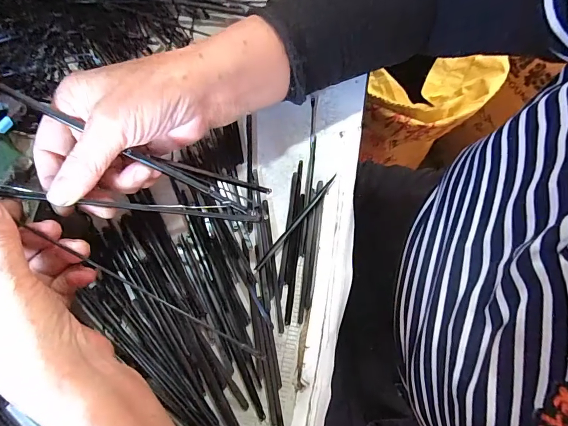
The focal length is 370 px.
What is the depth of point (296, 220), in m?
0.27
